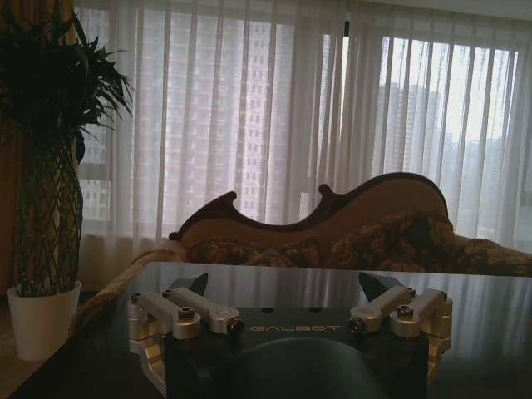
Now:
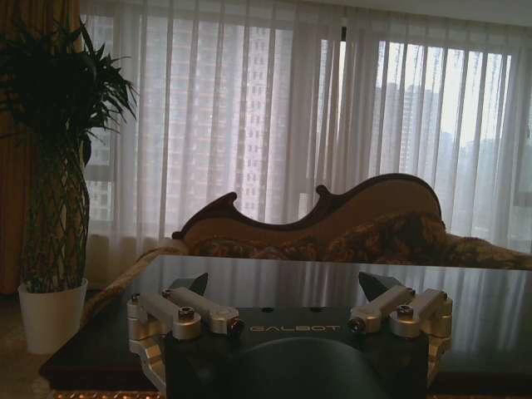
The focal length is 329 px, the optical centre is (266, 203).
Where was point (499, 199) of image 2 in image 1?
[505, 199]
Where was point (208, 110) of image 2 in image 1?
[207, 109]
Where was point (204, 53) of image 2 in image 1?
[204, 51]
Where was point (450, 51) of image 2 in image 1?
[455, 46]
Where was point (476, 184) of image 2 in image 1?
[482, 184]
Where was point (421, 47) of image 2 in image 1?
[427, 43]
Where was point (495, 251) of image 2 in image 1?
[508, 254]
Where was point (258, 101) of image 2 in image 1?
[258, 99]
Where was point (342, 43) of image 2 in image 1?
[345, 38]
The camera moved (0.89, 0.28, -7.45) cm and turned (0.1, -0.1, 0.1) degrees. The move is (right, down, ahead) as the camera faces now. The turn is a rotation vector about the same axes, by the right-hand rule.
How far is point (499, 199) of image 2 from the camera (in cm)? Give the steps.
In image 1: (505, 199)
Lens distortion: small
Without the rotation = (505, 199) rotated by (-0.1, 0.1, -0.1) degrees = (506, 199)
Shift in x = 506 - 499 = 7 px, too small to triangulate
Estimated depth ≈ 280.0 cm
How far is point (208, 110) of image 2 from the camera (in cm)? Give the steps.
In image 1: (207, 109)
Lens distortion: small
Without the rotation = (207, 109) rotated by (-0.1, 0.1, -0.1) degrees = (207, 110)
Shift in x = 207 - 208 = -1 px, too small to triangulate
Estimated depth ≈ 251.3 cm
